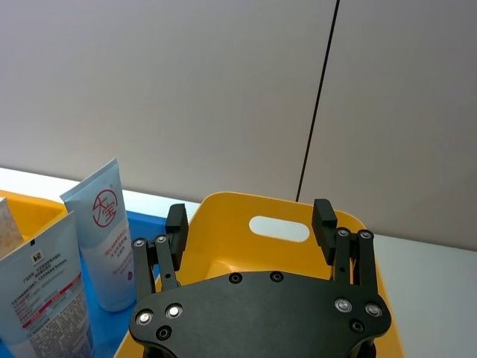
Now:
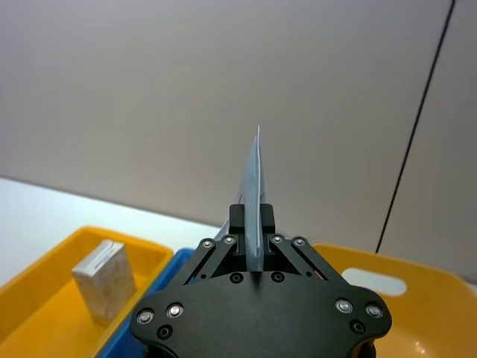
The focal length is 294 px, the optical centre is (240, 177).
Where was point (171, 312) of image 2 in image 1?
on the gripper
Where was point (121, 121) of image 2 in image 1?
[17, 73]
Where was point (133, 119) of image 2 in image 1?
[30, 70]
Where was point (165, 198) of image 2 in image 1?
[77, 163]
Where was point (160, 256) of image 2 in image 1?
[53, 213]
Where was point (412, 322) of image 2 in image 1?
[312, 268]
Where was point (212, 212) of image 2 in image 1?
[128, 177]
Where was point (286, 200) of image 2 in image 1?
[202, 159]
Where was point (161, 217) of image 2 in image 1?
[72, 183]
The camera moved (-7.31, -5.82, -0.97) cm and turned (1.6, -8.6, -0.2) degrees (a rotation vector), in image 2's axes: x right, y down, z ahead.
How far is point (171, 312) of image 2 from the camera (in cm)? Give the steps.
In image 1: it moves with the camera, so can't triangulate
Depth ≈ 10.4 cm
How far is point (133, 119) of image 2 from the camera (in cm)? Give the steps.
In image 1: (30, 70)
Lens distortion: small
Without the rotation = (30, 70) rotated by (-1.6, 8.6, 0.2) degrees = (92, 87)
Shift in x = 92 - 133 = -41 px
Pixels from centre = 92 - 240 = -148 px
Depth = (focal length · move right - pixels from centre · move ahead) / shift = (294 · (-7.31) - (-148) · (-0.97)) / (-41) = (-2149.14 - 143.56) / (-41) = -2292.7 / (-41) = 55.9 cm
